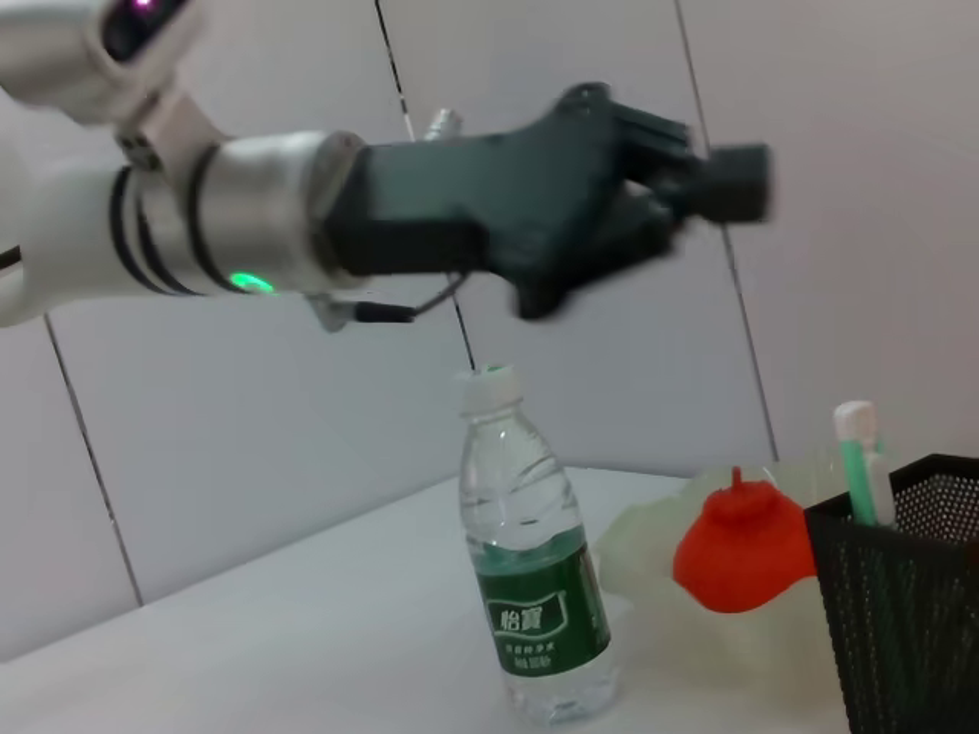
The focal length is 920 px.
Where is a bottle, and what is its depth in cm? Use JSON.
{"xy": [522, 516], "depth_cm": 45.0}
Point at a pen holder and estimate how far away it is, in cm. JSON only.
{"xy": [898, 589], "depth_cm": 32.1}
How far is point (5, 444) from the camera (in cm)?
84.4
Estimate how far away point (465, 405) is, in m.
0.451
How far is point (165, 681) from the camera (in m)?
0.665
